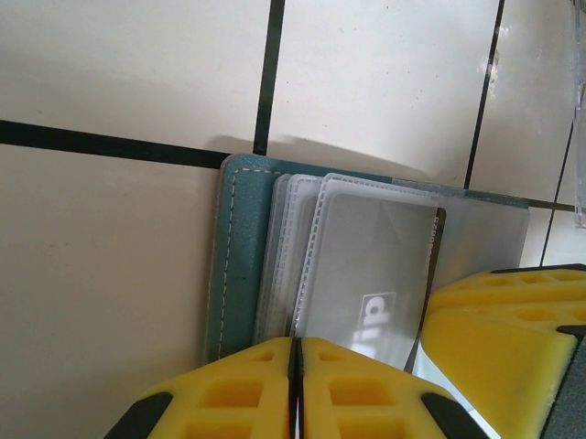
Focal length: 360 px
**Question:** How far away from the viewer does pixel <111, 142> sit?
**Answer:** Roughly 0.071 m.

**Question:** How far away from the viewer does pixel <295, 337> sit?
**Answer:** Roughly 0.089 m.

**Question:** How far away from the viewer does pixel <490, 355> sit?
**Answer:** Roughly 0.100 m.

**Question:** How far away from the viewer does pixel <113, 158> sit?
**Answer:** Roughly 0.072 m.

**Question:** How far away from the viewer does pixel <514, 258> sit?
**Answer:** Roughly 0.164 m.

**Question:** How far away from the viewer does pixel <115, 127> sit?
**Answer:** Roughly 0.071 m.

